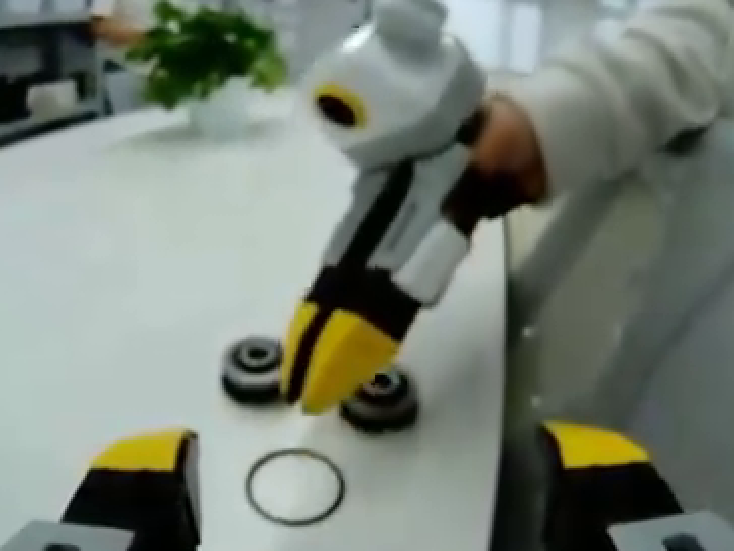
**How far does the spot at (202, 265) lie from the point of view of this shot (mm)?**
Maybe 355 mm.

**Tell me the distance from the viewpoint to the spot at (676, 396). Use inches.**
Looks like 6 in.

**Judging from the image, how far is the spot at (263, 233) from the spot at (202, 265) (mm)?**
Estimated: 86 mm.

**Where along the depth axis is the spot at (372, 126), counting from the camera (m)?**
Roughly 0.19 m.

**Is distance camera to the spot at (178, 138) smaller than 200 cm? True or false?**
true

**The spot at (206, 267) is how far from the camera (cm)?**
It's roughly 35 cm from the lens.

